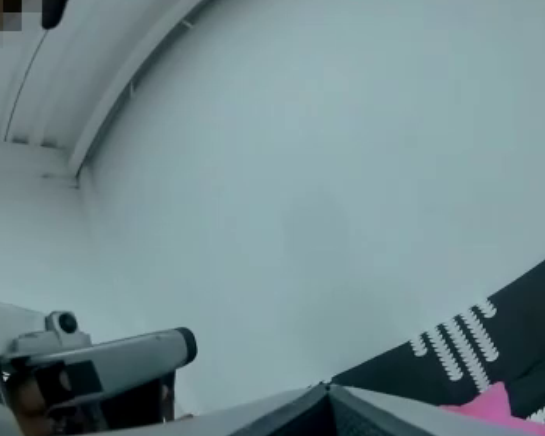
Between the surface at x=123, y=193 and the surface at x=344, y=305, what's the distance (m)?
about 1.587 m

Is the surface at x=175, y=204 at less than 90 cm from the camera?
no

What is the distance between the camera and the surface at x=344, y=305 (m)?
about 0.802 m

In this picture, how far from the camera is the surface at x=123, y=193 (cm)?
about 158.2 cm

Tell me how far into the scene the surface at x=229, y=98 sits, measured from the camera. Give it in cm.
about 116.9 cm

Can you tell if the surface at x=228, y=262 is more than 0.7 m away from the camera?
yes

